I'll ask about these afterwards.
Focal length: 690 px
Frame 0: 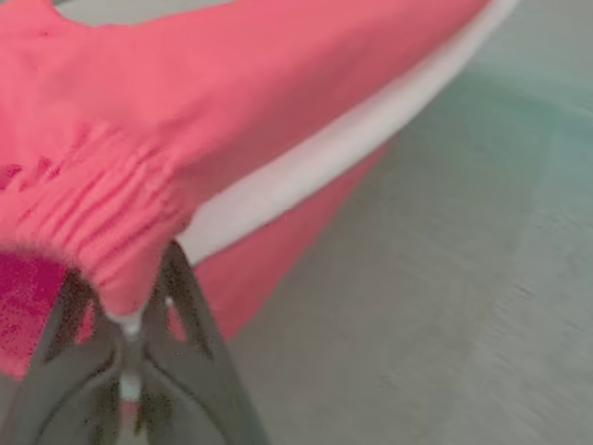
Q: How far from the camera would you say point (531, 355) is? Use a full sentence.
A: From the lens, point (531, 355) is about 0.244 m away.
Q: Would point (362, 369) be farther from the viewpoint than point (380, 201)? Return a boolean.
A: false
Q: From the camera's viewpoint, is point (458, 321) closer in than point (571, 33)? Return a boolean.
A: true
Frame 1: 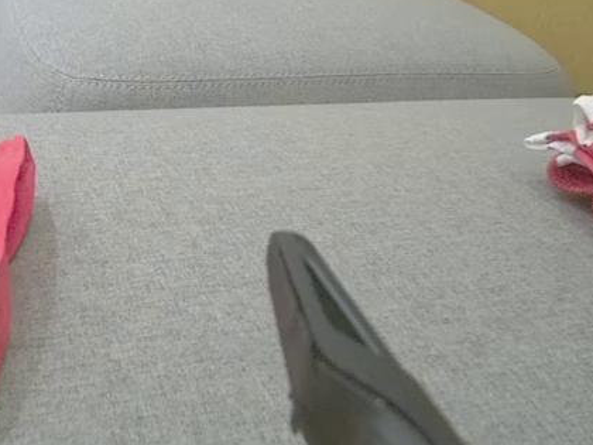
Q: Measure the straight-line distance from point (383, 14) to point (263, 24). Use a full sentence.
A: distance from point (383, 14) to point (263, 24) is roughly 0.136 m
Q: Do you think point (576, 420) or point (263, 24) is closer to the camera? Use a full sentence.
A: Measured from the camera, the closer of point (576, 420) and point (263, 24) is point (576, 420).
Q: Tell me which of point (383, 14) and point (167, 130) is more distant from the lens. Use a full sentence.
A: Of point (383, 14) and point (167, 130), the more remote from the camera is point (383, 14).
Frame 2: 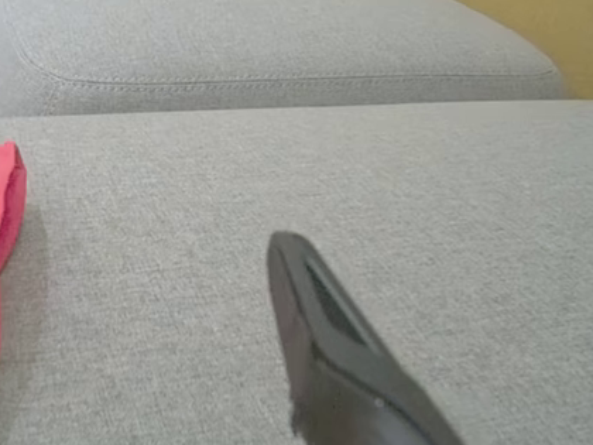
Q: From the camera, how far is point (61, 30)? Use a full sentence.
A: The range from the camera to point (61, 30) is 0.560 m.
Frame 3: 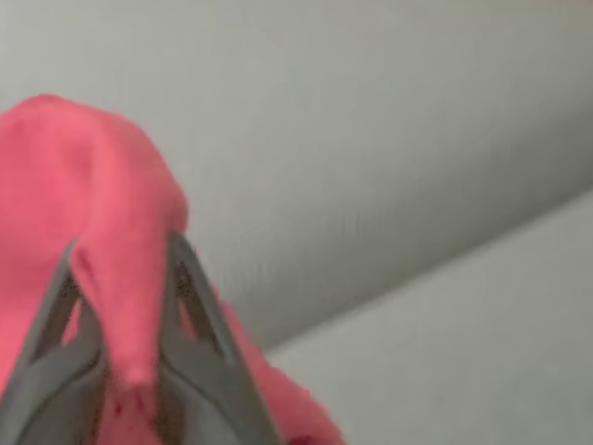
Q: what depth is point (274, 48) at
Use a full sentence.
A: The estimated depth of point (274, 48) from the camera is 0.658 m.
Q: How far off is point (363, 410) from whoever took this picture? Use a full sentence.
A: The distance between the lens and point (363, 410) is 0.335 m.
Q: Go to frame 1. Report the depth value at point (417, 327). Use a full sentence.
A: Measured from the camera, point (417, 327) is 0.243 m away.
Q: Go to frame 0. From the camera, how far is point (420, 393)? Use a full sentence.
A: The camera is separated from point (420, 393) by 0.218 m.
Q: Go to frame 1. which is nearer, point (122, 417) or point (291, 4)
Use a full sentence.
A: Checking point (122, 417) against point (291, 4), the one with less depth is point (122, 417).
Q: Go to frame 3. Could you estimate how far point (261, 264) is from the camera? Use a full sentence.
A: Judging by eye, point (261, 264) is 0.484 m from the camera.
